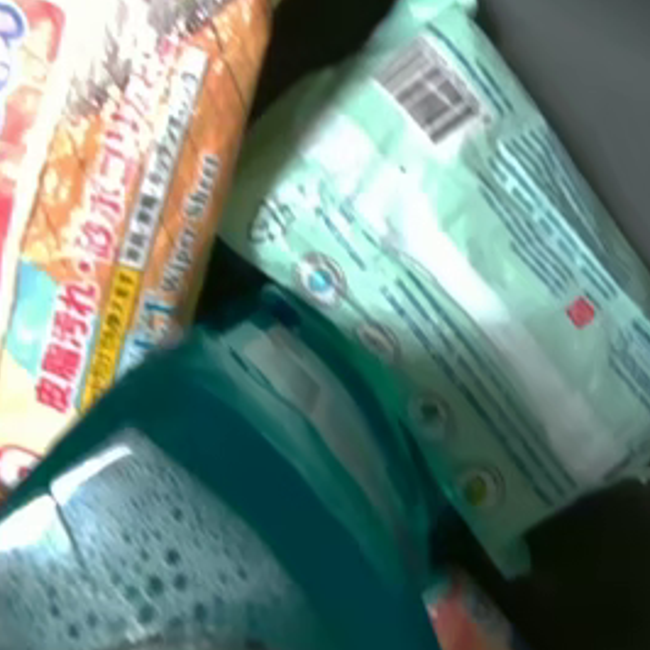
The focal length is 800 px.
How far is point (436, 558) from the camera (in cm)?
19.3
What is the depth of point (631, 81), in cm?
19.1
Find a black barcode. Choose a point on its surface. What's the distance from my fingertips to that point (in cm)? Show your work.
Where the fingertips would meet: pixel (356, 602), depth ≈ 9.5 cm
Black barcode: pixel (416, 76), depth ≈ 17.4 cm
Ahead = object depth - fingertip depth = 17.4 - 9.5 = 7.9 cm
Right of the fingertips ≈ 1.2 cm
Down from the fingertips ≈ -8.7 cm
Straight-line distance = sqrt(ahead^2 + right^2 + down^2) = sqrt(7.9^2 + 1.2^2 + (-8.7)^2) = 11.8 cm
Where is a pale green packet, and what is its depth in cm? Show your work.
Location: (416, 208)
Edge pixels: (319, 73), (626, 475)
Size in the image = sqrt((626 - 319)^2 + (475 - 73)^2) = 506 px
Actual size ≈ 11.5 cm
Depth = focal length * actual size / size in the image = 800 * 11.5 / 506 = 18.2 cm
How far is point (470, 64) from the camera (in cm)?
17.5
